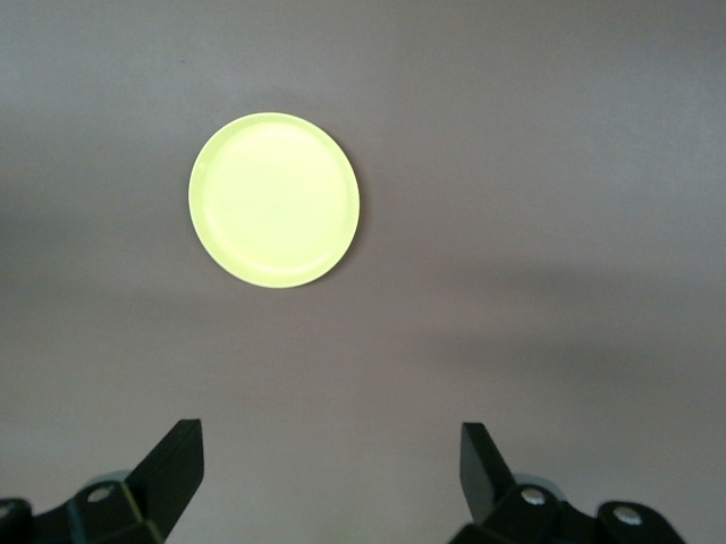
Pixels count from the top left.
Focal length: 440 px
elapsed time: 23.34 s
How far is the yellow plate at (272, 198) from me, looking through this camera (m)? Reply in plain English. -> Along the camera's viewing axis, the yellow plate at (272, 198) is 0.480 metres out.
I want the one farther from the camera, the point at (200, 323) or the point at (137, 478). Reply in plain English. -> When the point at (200, 323) and the point at (137, 478) are compared by camera distance, the farther is the point at (200, 323).
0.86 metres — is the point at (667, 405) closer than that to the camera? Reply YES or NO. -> YES
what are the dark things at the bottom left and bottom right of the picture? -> black gripper fingers
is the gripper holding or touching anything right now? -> no, the gripper is open and isn't holding anything.
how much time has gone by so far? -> 23.34 seconds
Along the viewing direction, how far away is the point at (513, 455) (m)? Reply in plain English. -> In camera coordinates, the point at (513, 455) has a depth of 0.535 metres.
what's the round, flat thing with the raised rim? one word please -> plate
